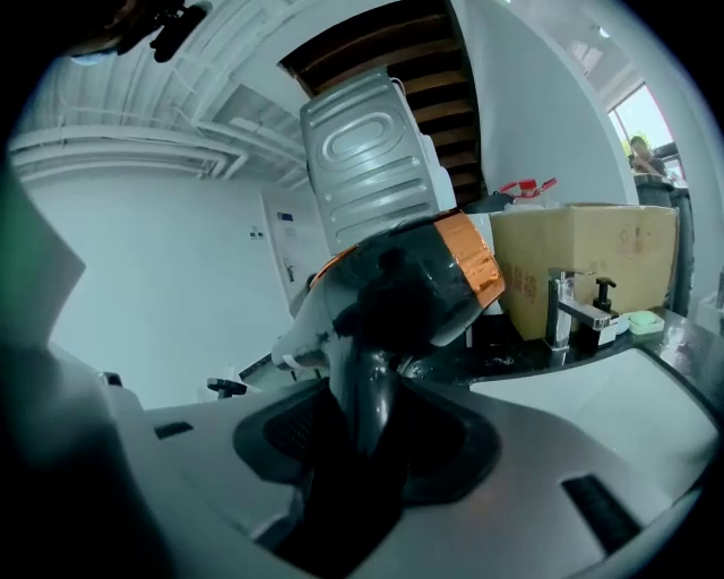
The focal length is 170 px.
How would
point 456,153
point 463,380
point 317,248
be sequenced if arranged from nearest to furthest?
point 463,380, point 456,153, point 317,248

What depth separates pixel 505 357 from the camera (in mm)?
290

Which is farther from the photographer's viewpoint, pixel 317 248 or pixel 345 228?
pixel 317 248

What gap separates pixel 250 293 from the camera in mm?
1752

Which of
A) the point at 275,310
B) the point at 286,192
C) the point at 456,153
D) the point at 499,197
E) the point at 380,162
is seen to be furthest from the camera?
the point at 286,192

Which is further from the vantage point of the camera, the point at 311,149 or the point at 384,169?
the point at 311,149

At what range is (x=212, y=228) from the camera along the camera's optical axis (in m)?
1.36

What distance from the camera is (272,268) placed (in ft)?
6.66

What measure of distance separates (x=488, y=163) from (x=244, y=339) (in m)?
3.26

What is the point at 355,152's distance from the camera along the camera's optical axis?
1.856ft

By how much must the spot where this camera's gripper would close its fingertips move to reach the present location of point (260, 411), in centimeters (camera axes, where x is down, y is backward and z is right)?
(-1.0, 5.7, -3.1)

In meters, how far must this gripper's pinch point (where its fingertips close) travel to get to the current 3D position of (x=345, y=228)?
0.64

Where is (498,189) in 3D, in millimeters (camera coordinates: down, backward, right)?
(-1094, -1366, 1398)

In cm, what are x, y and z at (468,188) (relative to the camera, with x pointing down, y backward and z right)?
(-127.6, -170.1, 125.8)

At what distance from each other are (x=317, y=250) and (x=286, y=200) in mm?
936

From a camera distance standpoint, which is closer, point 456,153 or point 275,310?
point 456,153

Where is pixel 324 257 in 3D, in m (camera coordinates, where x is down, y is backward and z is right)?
(-0.641, -2.948, -0.719)

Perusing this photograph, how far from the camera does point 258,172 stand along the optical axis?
1834mm

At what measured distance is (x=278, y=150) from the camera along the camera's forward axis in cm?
144.0

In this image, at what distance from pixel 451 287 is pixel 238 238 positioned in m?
2.24

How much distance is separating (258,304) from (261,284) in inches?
9.83

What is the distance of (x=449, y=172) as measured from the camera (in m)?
1.56

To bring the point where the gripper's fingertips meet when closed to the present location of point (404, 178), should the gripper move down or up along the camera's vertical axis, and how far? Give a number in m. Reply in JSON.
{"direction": "up", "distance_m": 0.465}

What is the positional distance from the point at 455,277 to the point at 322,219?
726 millimetres

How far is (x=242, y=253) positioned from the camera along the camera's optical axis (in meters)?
1.68

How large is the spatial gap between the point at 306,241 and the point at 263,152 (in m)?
1.41

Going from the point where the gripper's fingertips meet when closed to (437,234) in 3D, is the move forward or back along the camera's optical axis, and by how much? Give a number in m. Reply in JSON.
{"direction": "back", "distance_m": 0.031}
